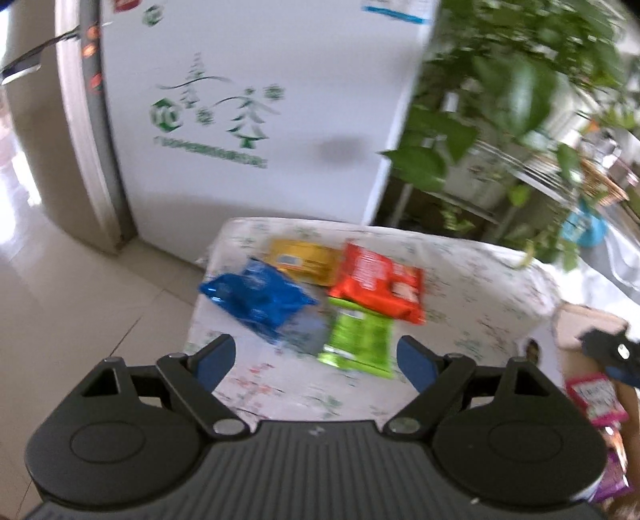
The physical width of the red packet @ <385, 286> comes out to 3.7 in.
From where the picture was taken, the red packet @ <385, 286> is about 12.0 in away.
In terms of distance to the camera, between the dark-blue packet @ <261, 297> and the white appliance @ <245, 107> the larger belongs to the white appliance.
